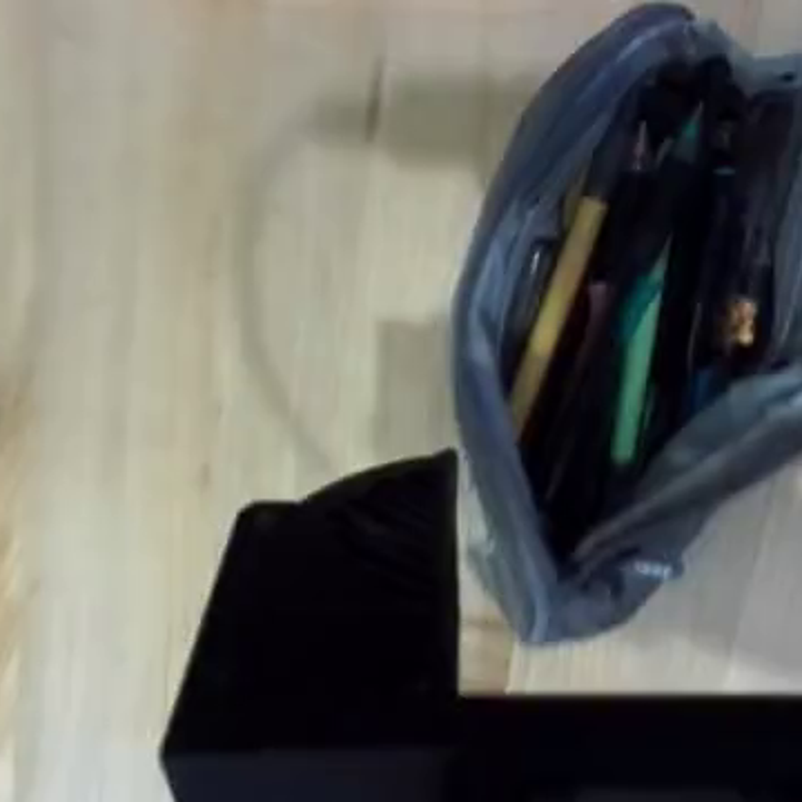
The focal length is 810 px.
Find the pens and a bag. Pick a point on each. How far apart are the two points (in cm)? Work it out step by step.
Pens: at (613, 335), depth ≈ 28.3 cm
Bag: at (702, 315), depth ≈ 28.5 cm
Gap in the image plane ≈ 3.3 cm
Depth gap = 28.5 - 28.3 = 0.2 cm
Straight-line distance = √(gap in the image plane² + depth gap²) = √(3.3² + 0.2²) = 3.3 cm
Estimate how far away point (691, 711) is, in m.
0.106
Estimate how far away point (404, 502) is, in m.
0.167
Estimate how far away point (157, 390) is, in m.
0.349
